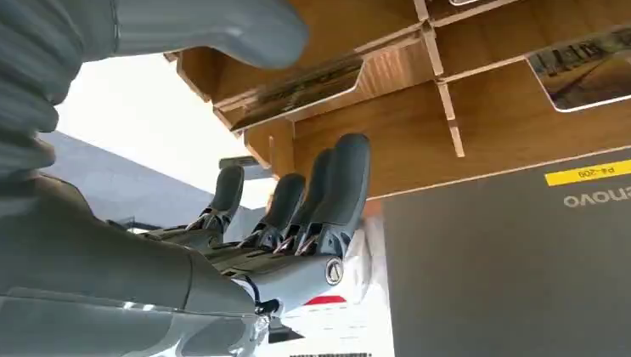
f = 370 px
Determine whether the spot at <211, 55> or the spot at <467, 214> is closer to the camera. the spot at <211, 55>
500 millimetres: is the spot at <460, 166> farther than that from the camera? no
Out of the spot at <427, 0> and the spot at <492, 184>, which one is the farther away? the spot at <492, 184>
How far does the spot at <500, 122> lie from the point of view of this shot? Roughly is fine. 191 millimetres
